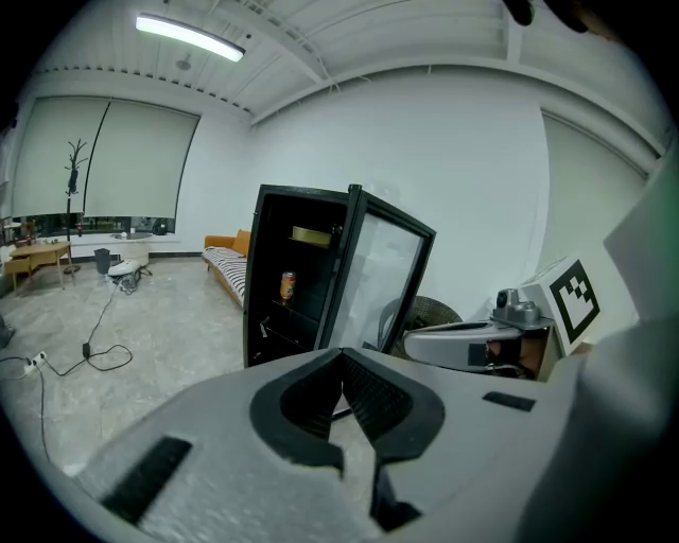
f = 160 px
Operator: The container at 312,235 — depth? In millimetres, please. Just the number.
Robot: 592
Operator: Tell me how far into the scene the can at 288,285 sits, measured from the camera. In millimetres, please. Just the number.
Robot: 667
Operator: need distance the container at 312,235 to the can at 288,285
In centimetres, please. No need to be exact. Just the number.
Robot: 24
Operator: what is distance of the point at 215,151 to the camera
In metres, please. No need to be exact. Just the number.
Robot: 1.90
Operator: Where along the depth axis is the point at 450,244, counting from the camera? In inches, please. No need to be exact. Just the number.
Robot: 34
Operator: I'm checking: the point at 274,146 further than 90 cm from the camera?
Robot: Yes.
